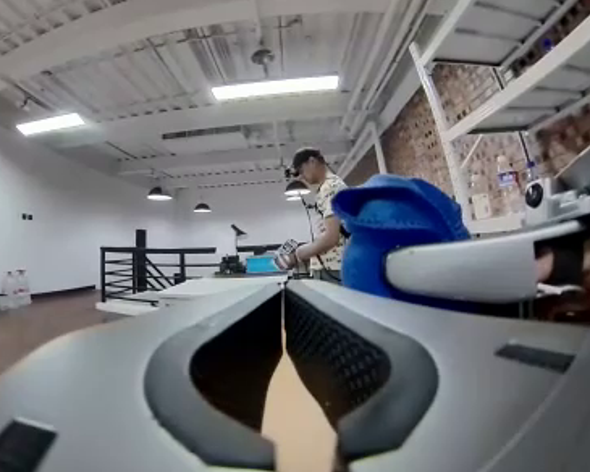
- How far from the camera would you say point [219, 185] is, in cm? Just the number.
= 423
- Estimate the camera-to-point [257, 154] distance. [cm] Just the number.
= 398
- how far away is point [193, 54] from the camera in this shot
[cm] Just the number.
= 180
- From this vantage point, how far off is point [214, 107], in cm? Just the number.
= 271
